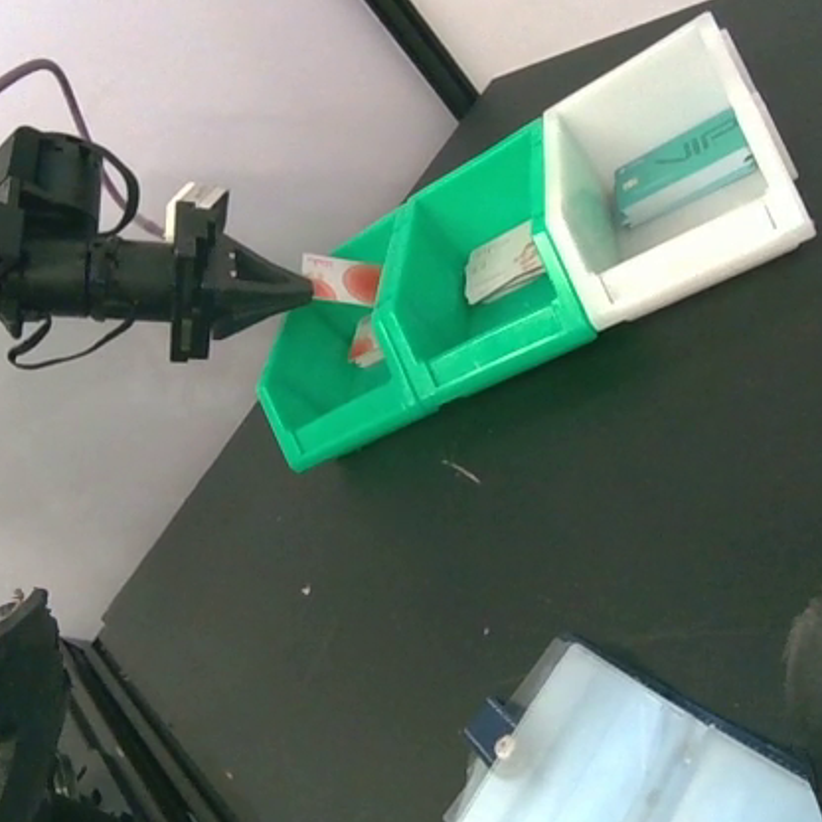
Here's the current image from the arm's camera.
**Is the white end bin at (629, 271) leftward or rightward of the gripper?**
From what I can see, right.

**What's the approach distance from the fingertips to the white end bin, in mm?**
That'd be 329 mm.

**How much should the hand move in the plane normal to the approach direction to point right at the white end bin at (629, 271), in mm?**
Go 113 mm right and 61 mm down.

